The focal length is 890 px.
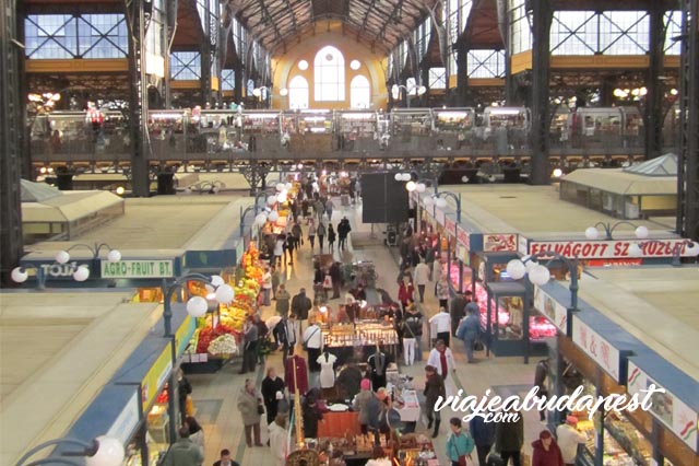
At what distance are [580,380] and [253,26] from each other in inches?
2318

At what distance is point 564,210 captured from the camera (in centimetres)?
2366

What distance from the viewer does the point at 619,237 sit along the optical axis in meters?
17.1

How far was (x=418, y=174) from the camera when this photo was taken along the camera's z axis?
3073 centimetres

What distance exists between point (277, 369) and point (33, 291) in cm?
491

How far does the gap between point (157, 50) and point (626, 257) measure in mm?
26462

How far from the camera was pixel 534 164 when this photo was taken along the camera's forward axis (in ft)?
115

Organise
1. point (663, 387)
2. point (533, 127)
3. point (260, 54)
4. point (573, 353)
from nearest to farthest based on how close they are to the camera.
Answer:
point (663, 387) → point (573, 353) → point (533, 127) → point (260, 54)

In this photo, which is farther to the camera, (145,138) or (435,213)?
(145,138)

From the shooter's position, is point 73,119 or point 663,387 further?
point 73,119

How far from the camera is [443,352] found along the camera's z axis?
533 inches

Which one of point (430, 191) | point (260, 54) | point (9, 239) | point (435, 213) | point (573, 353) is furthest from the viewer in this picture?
point (260, 54)

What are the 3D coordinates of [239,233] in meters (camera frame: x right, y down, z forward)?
(-2.45, 0.01, 19.75)

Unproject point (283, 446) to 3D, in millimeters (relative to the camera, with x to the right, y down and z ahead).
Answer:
(-812, 2625, 10891)

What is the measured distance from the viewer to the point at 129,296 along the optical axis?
42.0 ft

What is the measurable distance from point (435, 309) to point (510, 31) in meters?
22.0

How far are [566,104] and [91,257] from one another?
36.7 meters

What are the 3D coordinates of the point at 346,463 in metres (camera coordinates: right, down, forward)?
(-0.03, 2.83, 10.91)

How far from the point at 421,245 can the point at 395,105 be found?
52.2 metres

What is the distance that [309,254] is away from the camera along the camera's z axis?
30750mm

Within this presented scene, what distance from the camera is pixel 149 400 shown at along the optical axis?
348 inches

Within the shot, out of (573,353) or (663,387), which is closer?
(663,387)

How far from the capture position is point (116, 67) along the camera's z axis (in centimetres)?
3316
